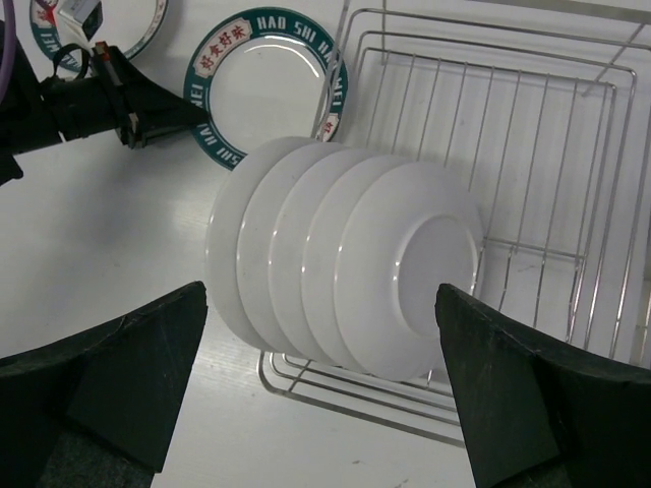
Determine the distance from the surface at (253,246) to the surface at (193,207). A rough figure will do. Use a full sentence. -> The real-world distance between the surface at (253,246) and the surface at (193,207) is approximately 9 inches.
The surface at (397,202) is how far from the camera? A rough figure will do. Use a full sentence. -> In camera coordinates, the surface at (397,202) has a depth of 12 inches.
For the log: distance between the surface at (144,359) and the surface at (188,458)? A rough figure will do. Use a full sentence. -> The surface at (144,359) and the surface at (188,458) are 17 inches apart.
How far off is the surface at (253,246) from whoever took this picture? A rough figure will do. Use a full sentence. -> The photo places the surface at (253,246) at a depth of 12 inches.
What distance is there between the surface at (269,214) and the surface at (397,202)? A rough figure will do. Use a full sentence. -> The vector from the surface at (269,214) to the surface at (397,202) has a length of 4 inches.
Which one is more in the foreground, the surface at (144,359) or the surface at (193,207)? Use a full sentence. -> Looking at the surface at (144,359) and the surface at (193,207), the camera sits closer to the surface at (144,359).
